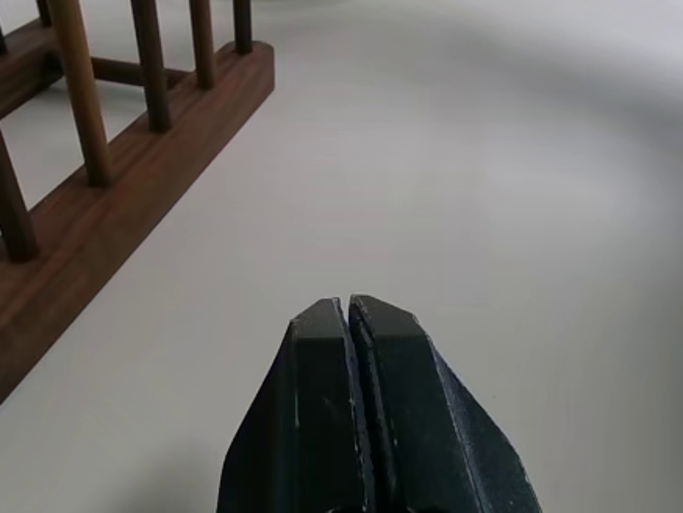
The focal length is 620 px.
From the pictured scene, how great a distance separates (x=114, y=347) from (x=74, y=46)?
0.272 ft

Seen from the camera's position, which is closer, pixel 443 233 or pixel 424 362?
pixel 424 362

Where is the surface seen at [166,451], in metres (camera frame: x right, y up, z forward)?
(-0.041, -0.046, 0.142)

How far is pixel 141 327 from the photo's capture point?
0.562 ft

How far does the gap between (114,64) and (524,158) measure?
0.600 feet

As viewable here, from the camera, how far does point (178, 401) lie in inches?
6.04

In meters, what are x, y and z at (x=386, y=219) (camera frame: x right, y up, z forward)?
(0.015, 0.013, 0.217)

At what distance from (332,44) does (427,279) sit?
0.609 feet

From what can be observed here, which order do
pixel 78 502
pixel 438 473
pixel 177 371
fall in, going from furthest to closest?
pixel 177 371, pixel 78 502, pixel 438 473

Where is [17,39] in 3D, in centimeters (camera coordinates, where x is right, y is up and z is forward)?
(-15.1, 10.2, 27.6)

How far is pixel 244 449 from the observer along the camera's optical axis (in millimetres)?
68

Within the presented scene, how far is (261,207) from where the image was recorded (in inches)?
8.64

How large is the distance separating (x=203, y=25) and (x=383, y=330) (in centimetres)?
18.6

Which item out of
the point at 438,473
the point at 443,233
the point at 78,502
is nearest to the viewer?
the point at 438,473

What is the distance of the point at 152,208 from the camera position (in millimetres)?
202

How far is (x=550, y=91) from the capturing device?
30.1cm

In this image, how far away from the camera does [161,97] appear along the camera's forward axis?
211 mm

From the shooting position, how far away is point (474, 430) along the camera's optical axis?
6.9 centimetres

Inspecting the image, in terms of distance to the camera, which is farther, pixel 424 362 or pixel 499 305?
pixel 499 305

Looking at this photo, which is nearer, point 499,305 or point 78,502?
point 78,502

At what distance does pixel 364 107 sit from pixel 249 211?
0.302ft

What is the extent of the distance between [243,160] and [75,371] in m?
0.113

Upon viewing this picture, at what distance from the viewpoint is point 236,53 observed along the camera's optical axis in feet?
0.890
